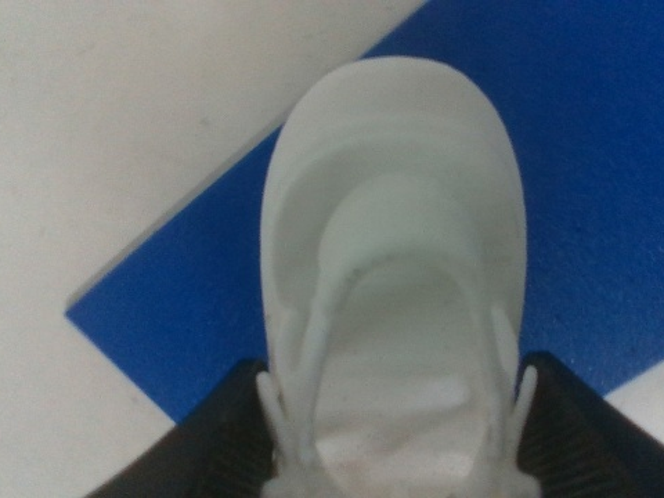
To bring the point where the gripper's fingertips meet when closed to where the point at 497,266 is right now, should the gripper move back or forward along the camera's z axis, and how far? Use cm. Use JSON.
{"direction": "forward", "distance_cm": 2.4}

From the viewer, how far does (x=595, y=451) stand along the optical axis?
0.081 meters

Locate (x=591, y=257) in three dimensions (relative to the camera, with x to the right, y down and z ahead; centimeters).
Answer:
(5.9, 0.2, 14.0)

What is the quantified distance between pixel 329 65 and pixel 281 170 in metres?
0.025

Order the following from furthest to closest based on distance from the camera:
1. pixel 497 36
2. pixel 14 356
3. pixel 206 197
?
pixel 14 356 > pixel 206 197 > pixel 497 36

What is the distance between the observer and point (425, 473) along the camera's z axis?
4.87 inches

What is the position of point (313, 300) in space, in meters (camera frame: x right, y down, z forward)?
(-0.004, 0.011, 0.136)

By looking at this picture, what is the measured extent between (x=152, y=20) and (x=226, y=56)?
1.7 centimetres

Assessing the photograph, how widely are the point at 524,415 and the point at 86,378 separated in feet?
0.385

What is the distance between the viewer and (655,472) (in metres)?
0.074

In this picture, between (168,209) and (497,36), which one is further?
(168,209)

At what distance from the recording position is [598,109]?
129 millimetres

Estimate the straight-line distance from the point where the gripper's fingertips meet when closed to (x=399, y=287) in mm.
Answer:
23

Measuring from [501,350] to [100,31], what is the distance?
114mm

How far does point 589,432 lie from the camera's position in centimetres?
8.5

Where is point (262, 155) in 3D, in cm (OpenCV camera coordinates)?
(-1.6, -2.1, 14.3)

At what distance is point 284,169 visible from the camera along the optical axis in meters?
0.136

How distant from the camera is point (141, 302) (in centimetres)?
16.1

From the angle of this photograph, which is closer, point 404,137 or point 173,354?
point 404,137

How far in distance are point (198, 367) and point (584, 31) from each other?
121mm

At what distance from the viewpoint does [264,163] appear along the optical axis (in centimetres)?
14.3

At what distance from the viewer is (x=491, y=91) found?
131mm

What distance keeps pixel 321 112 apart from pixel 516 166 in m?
0.044

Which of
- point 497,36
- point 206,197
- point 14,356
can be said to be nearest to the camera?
point 497,36

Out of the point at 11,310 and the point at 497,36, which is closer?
the point at 497,36

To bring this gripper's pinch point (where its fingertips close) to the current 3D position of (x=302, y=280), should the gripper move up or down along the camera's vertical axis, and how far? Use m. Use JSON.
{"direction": "up", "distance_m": 0.022}

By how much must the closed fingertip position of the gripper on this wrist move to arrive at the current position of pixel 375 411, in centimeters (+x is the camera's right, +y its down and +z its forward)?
(-0.4, 0.4, 0.8)
